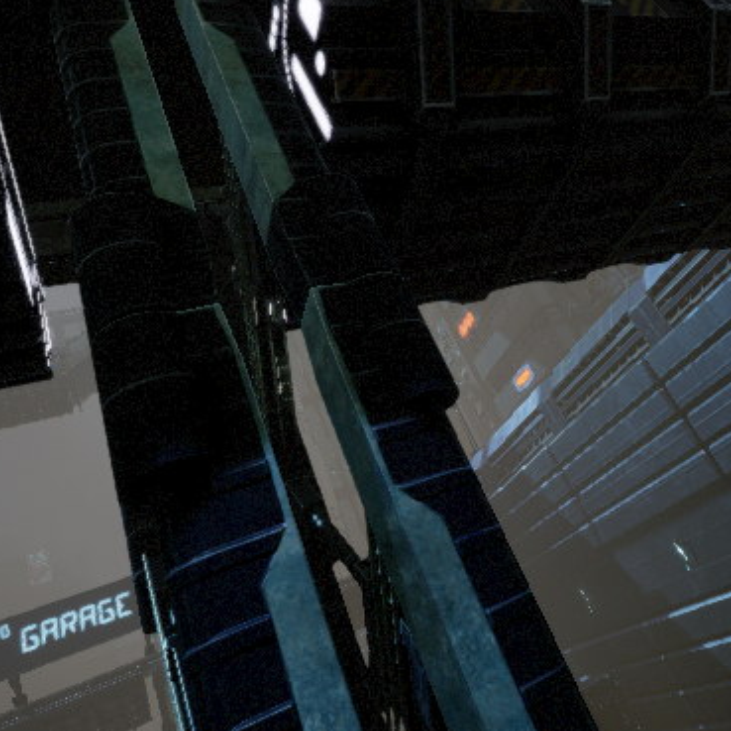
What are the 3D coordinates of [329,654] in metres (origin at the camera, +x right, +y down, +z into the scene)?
(-0.11, 0.89, 2.14)

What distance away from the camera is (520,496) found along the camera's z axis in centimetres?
2485

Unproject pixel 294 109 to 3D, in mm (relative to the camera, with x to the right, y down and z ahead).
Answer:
(-406, -1468, 3488)

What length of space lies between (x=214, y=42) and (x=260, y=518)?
2.79 meters

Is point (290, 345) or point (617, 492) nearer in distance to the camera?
point (617, 492)

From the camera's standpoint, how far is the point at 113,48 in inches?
132

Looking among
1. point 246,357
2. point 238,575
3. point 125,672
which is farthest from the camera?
point 125,672

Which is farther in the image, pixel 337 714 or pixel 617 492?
pixel 617 492

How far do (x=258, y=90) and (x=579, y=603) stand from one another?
23652 mm

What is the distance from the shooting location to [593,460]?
20450 mm

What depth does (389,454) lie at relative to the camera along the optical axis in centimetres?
253

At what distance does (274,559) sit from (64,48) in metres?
2.95

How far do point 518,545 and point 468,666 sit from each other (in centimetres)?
2500

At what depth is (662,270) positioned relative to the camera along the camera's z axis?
16.8 metres

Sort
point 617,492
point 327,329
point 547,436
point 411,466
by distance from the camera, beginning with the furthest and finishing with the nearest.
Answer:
1. point 547,436
2. point 617,492
3. point 327,329
4. point 411,466

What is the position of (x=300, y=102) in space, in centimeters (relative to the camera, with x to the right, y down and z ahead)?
(-45, -181, 417)

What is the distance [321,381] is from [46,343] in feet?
10.4

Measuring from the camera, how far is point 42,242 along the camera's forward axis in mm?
6129

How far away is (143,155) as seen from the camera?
3.02 m

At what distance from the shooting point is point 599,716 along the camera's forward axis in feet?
70.2

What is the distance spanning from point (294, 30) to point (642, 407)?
16.6m

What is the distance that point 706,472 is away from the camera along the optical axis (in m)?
16.5

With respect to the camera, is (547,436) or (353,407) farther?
(547,436)
